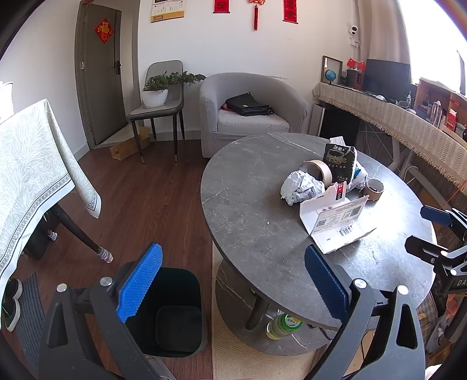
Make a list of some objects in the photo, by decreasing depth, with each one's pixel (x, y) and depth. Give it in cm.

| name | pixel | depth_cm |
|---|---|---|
| black bag | [244, 104] | 124.7 |
| small blue globe | [330, 75] | 124.7 |
| gray chair | [173, 105] | 119.1 |
| potted green plant | [154, 93] | 111.6 |
| gray chair | [219, 128] | 107.0 |
| black trash bin | [169, 321] | 49.6 |
| glass jar | [283, 325] | 29.3 |
| tape roll | [374, 188] | 27.0 |
| tape roll | [317, 169] | 25.1 |
| black bag | [341, 160] | 24.1 |
| crumpled white paper | [299, 186] | 21.2 |
| white cardboard box | [330, 218] | 17.1 |

